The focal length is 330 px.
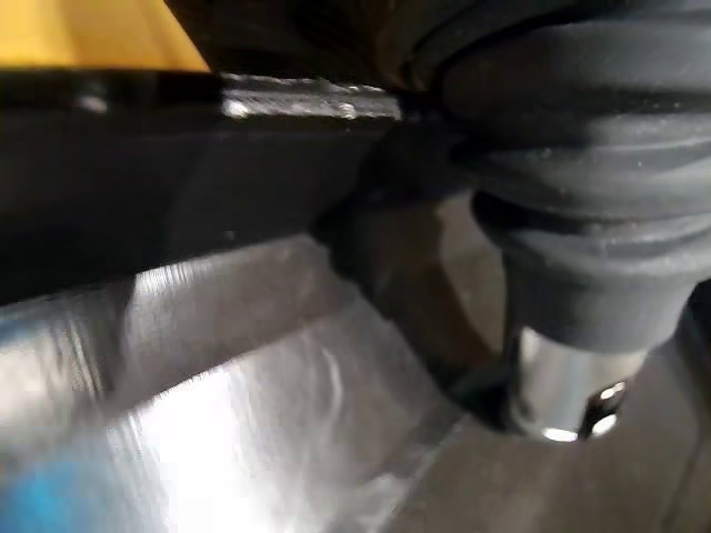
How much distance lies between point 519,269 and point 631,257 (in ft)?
0.067

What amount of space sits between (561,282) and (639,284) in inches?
0.54

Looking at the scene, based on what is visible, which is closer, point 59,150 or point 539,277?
point 59,150

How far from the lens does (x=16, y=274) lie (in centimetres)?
8.6

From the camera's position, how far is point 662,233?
66 millimetres

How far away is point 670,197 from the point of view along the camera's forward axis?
0.069 m

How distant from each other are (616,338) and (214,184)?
0.330ft

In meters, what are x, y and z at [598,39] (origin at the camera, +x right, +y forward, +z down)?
(0.043, 0.063, -0.044)

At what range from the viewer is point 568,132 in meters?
0.060

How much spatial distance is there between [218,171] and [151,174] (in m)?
0.013

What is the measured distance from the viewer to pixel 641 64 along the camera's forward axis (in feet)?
0.212

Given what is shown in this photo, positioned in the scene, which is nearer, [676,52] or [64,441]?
[676,52]

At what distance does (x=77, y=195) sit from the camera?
6.8cm

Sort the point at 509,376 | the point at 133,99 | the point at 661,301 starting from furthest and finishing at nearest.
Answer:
the point at 509,376 → the point at 661,301 → the point at 133,99

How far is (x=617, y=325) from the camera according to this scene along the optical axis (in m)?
0.076

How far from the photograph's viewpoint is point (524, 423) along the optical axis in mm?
109

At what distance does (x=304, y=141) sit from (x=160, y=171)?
0.032 m

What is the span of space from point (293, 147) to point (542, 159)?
0.047 m

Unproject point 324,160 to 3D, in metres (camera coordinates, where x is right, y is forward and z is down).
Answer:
(-0.009, 0.074, -0.025)

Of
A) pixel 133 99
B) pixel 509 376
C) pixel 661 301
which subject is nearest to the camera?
pixel 133 99

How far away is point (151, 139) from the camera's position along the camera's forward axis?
0.061 meters

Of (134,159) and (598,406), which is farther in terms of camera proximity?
(598,406)

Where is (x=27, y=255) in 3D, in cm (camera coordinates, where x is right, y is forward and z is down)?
(-7.8, 7.8, -0.5)
